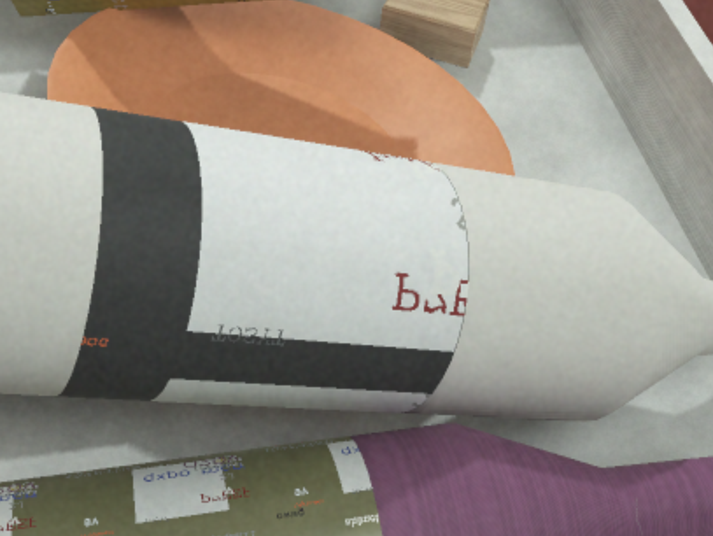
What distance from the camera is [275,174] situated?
31.9 cm

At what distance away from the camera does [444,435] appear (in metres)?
0.346

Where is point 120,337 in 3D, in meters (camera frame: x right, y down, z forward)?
(-0.065, 0.019, 0.297)

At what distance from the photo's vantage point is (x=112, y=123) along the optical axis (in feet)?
1.014

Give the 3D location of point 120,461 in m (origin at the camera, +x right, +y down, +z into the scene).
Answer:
(-0.089, 0.073, 0.407)

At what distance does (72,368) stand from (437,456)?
11.4cm

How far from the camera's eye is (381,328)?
0.326 meters

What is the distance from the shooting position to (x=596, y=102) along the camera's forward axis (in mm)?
575

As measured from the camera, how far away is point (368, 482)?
0.325 metres

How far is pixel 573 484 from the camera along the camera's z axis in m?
0.347

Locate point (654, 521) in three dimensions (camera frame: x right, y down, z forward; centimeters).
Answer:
(9.8, 8.4, 35.5)

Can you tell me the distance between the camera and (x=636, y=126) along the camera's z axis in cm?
55.2

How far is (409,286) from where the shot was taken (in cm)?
32.7
